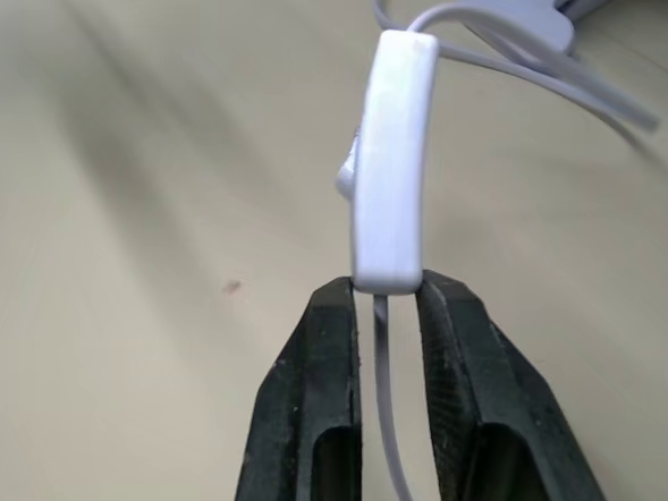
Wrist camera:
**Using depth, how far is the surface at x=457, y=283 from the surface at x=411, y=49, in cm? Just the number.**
5.1

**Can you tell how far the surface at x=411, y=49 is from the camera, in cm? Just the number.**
9.5

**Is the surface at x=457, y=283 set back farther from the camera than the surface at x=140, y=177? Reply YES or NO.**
NO

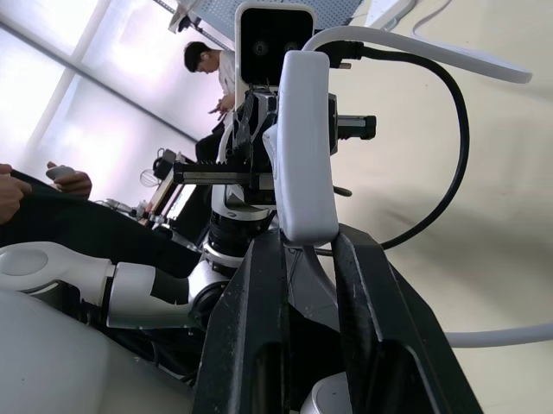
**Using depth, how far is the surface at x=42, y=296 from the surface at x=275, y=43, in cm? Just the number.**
26.1

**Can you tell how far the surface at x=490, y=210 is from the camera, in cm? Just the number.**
26.0

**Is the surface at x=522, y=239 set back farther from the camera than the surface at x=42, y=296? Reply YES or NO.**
NO

